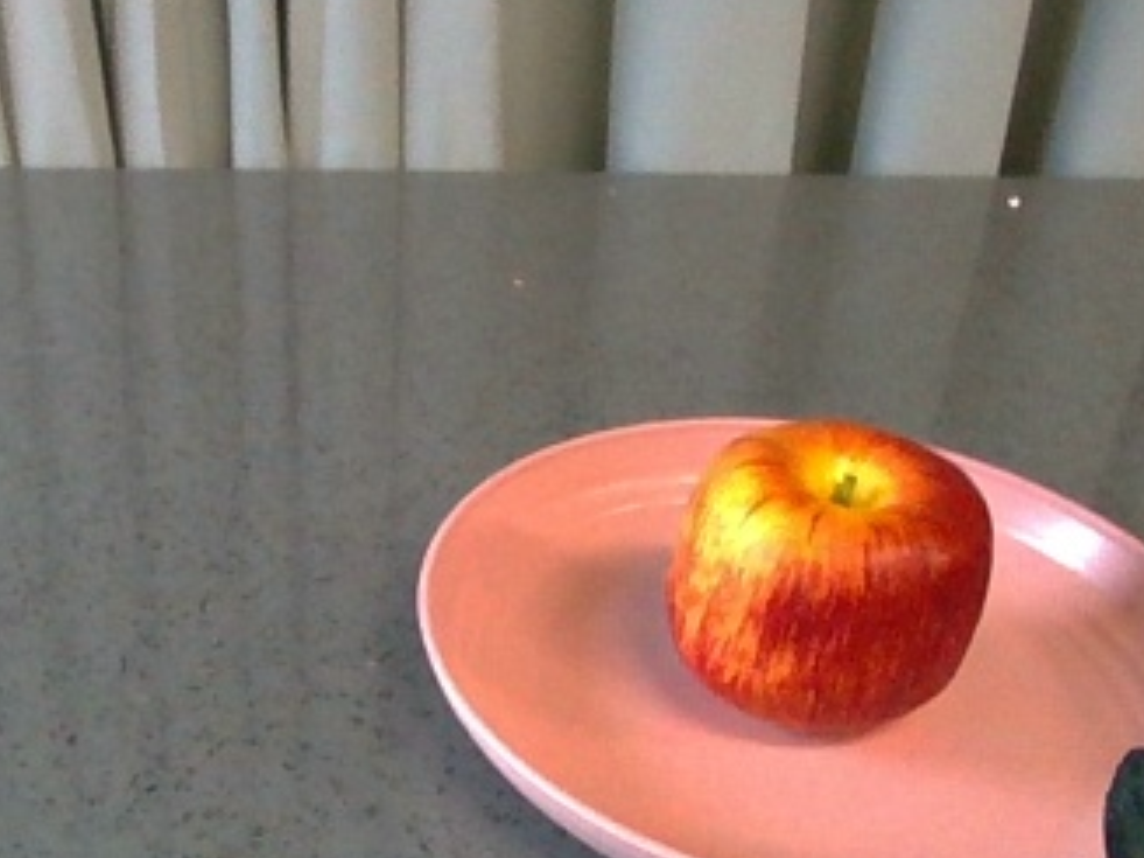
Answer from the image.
Side to side, the width of the apple is about 67 mm.
The depth of the plate is 306 mm.
